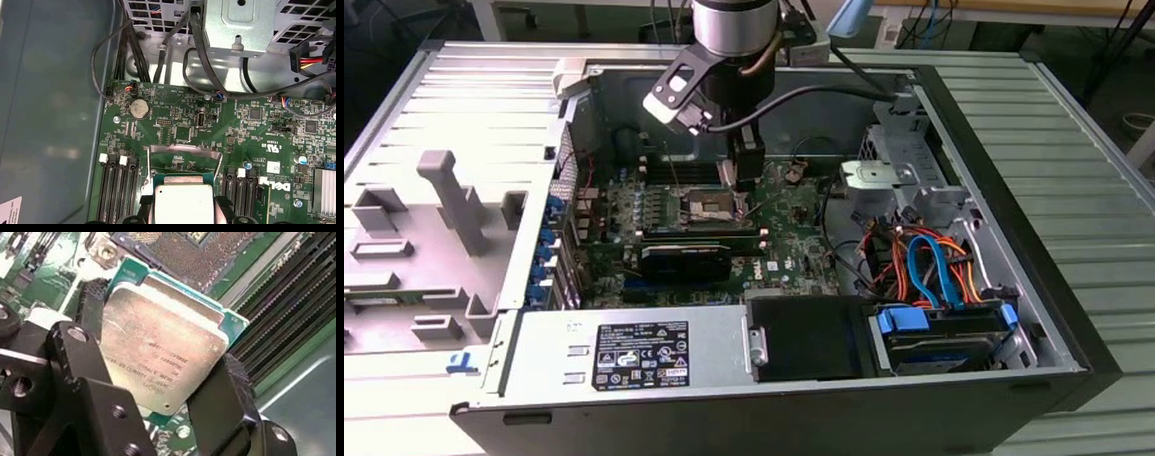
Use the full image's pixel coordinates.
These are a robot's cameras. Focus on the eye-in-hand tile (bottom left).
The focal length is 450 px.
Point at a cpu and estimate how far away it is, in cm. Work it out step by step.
Location: (163, 348)
Endpoints: (107, 294), (207, 375)
Size in pixels = √((207 - 107)² + (375 - 294)²) = 129 px
True size ≈ 4.2 cm
Depth = focal length · true size / size in pixels = 450 · 4.2 / 129 = 14.7 cm
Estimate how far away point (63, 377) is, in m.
0.101
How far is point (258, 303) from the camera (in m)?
0.209
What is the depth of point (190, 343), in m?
0.146
